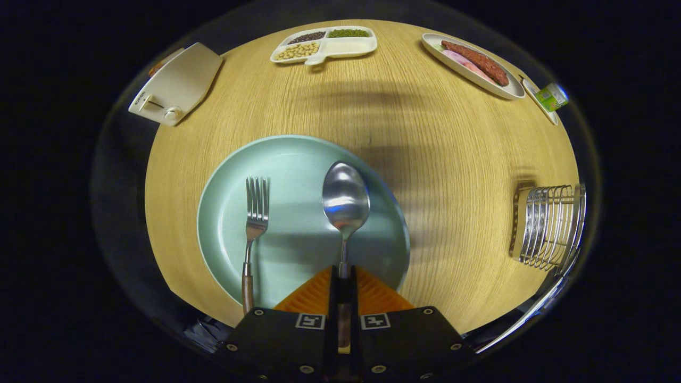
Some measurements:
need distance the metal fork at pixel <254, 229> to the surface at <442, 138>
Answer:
214 mm.
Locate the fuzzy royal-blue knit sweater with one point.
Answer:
This image doesn't seem to have a fuzzy royal-blue knit sweater in it.
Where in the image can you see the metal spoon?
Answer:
<346, 199>
